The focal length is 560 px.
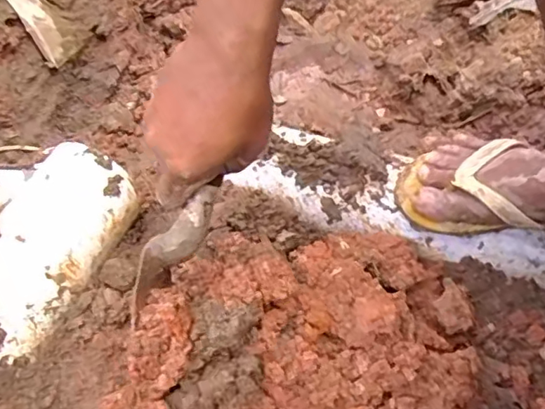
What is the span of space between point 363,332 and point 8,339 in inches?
11.48

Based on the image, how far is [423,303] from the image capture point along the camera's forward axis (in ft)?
1.906

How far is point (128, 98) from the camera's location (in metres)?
0.744

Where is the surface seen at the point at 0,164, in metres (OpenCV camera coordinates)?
(-0.300, -0.043, 0.590)

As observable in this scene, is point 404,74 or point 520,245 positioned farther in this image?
point 404,74

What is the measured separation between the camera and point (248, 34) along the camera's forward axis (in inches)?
12.69

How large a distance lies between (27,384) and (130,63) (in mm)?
457

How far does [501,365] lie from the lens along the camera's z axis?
0.572 m

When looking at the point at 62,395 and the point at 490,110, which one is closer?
the point at 62,395

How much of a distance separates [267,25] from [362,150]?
29.3cm

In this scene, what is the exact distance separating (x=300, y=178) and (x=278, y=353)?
0.684ft

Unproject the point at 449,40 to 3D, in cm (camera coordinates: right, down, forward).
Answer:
(24.6, -22.9, 78.4)

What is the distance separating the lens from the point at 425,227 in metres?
0.583

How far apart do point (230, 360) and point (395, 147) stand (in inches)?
17.99

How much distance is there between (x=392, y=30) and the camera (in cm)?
85.3

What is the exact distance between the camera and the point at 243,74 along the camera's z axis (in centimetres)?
33.4

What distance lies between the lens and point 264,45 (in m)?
0.330

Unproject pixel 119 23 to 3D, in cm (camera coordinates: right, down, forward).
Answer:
(-20.7, -24.5, 72.6)

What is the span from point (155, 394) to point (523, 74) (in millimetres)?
577

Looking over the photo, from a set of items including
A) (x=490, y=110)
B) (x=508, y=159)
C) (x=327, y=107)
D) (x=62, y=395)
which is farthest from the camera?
(x=327, y=107)

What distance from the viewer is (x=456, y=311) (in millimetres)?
558

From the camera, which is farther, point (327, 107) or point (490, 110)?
point (327, 107)

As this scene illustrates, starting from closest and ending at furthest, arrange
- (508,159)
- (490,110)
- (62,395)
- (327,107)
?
1. (62,395)
2. (508,159)
3. (490,110)
4. (327,107)
